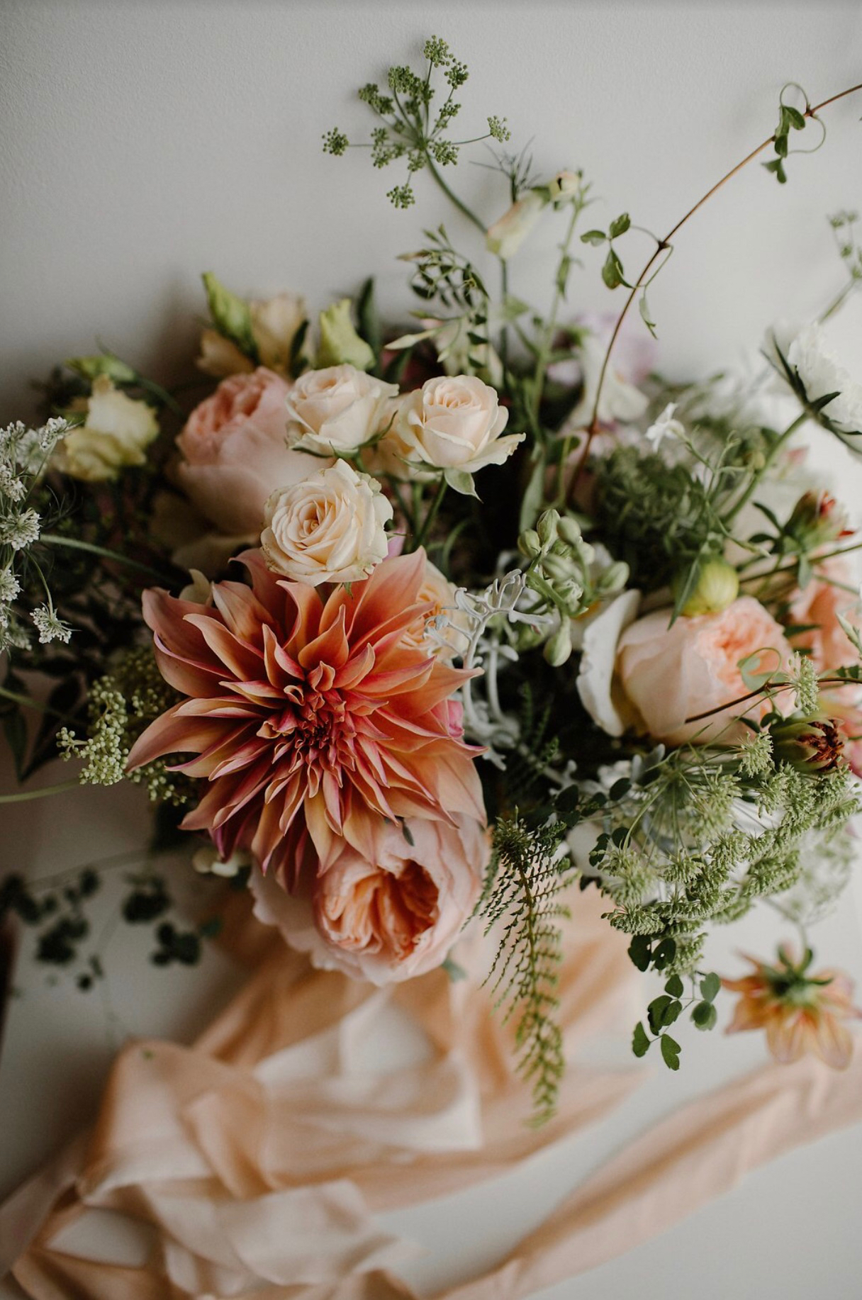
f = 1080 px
| lens-to-green foliage sprig at (416, 121) distance | 44.2 centimetres |
| line length the fern frond at (528, 948) to pixel (288, 1009) | 17.2 centimetres |
| point-to-point distance the green foliage sprig at (416, 121)–pixel (741, 52) | 14.0 centimetres |
